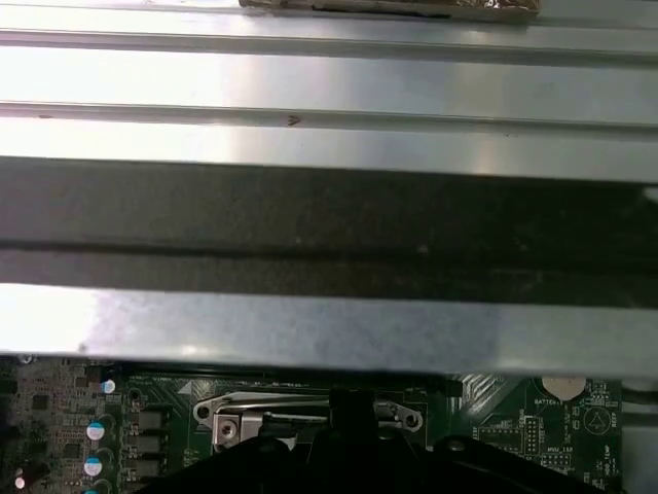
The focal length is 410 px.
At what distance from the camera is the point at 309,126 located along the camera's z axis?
22.1cm

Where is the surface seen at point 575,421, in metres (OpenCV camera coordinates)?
(0.113, 0.077, 0.183)

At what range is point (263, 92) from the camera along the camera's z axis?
0.218m

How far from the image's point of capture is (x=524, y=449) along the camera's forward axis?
183 mm

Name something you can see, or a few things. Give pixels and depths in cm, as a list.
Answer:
- case wall [329, 216]: 3.8 cm

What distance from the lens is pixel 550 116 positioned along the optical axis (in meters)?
0.218

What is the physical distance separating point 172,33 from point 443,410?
0.236m

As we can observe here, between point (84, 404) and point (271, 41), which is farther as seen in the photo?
point (271, 41)

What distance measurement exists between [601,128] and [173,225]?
9.91 inches

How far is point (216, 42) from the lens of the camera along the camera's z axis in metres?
0.220

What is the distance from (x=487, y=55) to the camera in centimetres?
22.1

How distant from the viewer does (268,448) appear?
0.105 m

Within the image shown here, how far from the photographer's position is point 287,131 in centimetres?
22.0

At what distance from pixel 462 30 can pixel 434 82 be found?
33 millimetres

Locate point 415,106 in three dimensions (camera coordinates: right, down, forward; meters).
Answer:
(0.048, -0.078, 0.218)

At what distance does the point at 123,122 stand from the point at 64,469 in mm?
171

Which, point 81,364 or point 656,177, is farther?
point 656,177
